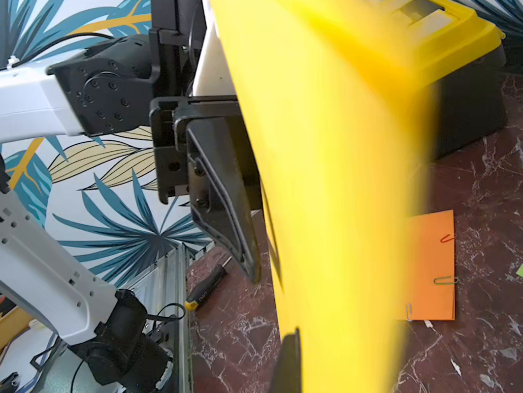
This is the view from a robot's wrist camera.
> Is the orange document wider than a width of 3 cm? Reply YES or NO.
YES
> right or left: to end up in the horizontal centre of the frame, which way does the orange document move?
left
